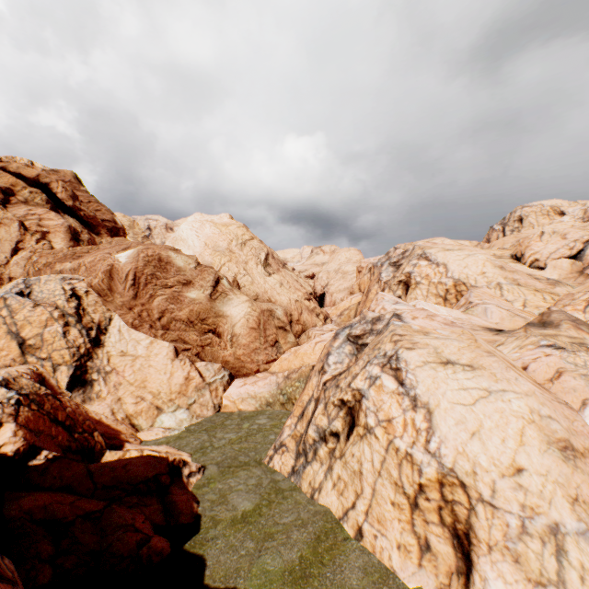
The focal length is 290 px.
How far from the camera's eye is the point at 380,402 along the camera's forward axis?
1034cm

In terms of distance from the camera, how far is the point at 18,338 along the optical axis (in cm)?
1962

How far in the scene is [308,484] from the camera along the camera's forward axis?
1195 cm

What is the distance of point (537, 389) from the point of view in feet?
31.3

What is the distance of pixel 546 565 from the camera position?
660cm

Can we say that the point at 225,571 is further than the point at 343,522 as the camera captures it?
No

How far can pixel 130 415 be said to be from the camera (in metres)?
19.8

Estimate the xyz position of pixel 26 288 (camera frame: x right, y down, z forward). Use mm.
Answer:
(-19742, -440, 21672)

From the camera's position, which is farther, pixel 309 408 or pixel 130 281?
pixel 130 281

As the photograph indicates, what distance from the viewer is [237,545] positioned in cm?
928

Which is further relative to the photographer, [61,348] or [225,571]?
[61,348]

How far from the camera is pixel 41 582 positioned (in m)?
7.54

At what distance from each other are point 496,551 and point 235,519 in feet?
26.1

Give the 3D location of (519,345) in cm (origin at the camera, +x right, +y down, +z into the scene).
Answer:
(989, 224, 1294)

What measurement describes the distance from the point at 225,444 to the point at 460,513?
12.6 metres

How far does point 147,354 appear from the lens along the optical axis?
2344 centimetres

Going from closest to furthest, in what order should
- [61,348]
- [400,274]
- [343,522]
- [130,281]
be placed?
[343,522]
[61,348]
[130,281]
[400,274]

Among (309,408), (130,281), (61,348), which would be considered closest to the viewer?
(309,408)

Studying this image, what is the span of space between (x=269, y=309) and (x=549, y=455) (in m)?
24.0

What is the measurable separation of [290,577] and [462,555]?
4.61 metres

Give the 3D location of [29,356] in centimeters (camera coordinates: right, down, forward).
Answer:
(-1753, 412, 1952)

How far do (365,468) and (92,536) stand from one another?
8676 millimetres

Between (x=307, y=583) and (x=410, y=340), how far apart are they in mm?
8098
